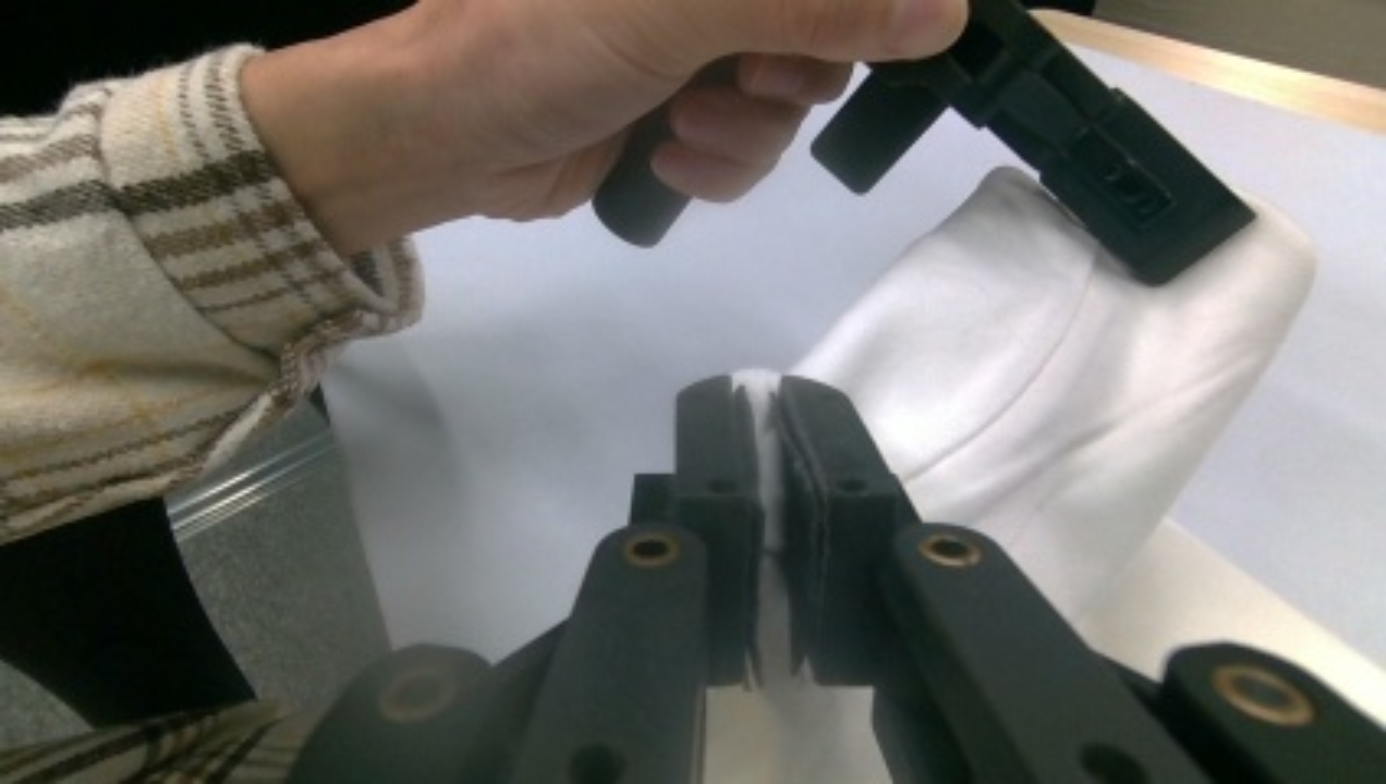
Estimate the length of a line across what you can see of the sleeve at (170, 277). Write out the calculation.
Real size ≈ 10.2 cm
Endpoints: (111, 82), (225, 453)
Size in pixels = √((225 - 111)² + (453 - 82)²) = 388 px
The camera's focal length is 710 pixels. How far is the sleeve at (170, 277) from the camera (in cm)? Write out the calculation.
Depth = focal length · real size / size in pixels = 710 · 10.2 / 388 = 18.7 cm
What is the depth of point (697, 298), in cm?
32.7
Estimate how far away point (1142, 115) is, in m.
0.145
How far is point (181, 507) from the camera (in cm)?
122.9
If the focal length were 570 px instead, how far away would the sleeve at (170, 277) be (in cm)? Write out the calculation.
Depth = focal length · real size / size in pixels = 570 · 10.2 / 388 = 15.0 cm
